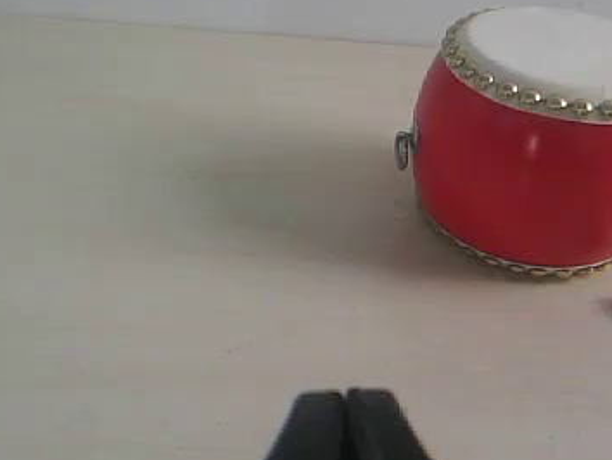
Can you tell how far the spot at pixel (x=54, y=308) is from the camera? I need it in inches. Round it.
15 inches
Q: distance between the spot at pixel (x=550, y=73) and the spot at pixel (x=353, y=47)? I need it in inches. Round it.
11 inches
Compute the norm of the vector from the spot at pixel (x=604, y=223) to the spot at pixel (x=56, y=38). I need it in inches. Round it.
16 inches
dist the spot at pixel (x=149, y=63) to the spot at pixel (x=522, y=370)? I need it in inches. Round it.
14 inches
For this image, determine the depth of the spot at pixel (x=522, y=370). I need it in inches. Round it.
15 inches
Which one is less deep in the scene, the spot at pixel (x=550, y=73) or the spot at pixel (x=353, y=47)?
the spot at pixel (x=550, y=73)
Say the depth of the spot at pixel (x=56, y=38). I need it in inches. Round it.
25 inches
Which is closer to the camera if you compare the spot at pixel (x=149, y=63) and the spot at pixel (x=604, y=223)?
the spot at pixel (x=604, y=223)
